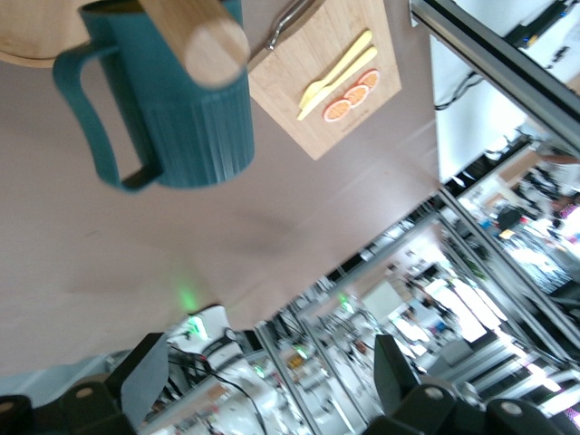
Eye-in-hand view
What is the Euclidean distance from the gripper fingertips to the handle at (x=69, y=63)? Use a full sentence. Measured at the fingertips, my distance to the handle at (x=69, y=63) is 6.4 inches.
